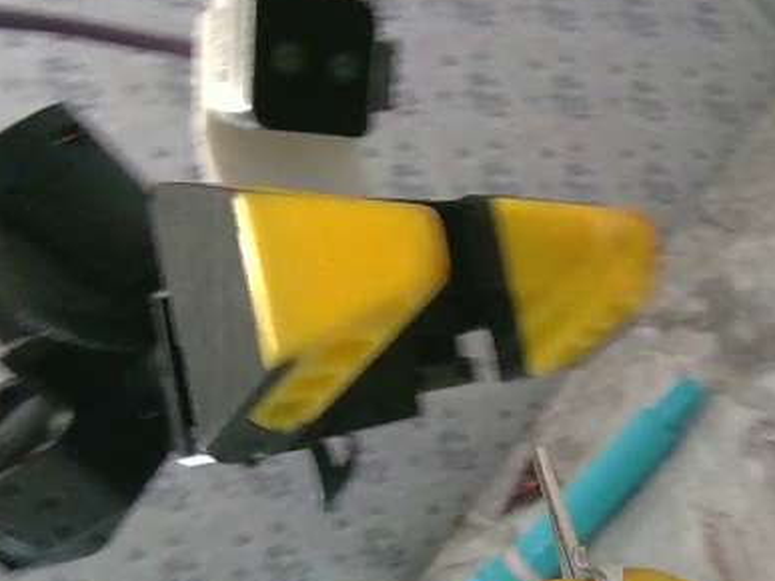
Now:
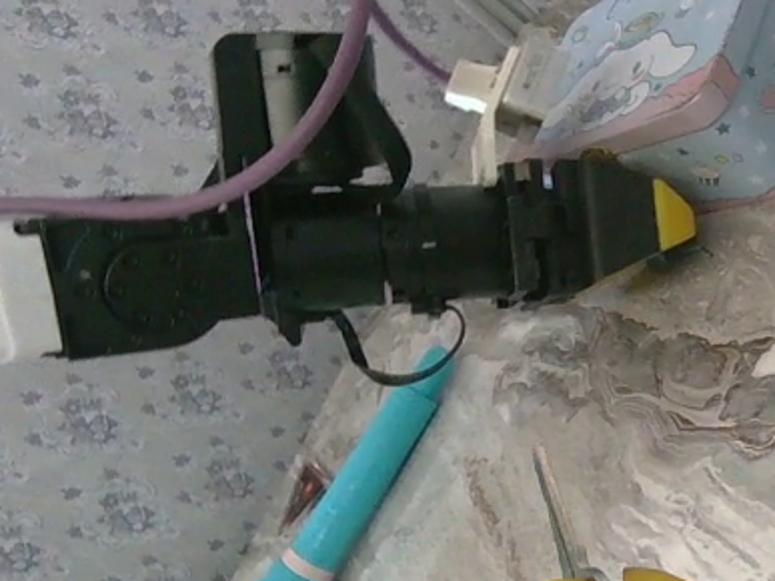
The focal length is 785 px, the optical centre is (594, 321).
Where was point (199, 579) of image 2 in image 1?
[414, 538]
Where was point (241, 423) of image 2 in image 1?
[476, 401]
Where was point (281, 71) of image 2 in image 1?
moved
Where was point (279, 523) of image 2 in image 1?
[497, 508]
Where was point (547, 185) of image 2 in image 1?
moved
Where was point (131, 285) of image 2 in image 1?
moved
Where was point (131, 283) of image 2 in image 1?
moved
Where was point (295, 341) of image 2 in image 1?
moved
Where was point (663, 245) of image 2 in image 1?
moved
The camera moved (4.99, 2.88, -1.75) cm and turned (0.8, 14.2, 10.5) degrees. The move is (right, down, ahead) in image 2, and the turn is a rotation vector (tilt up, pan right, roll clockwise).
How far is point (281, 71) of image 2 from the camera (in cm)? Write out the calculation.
In image 1: it moved, so can't triangulate
Depth by eye ~ 29.6 cm
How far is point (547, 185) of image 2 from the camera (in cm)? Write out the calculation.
In image 1: it moved, so can't triangulate
Depth by eye ~ 35.9 cm
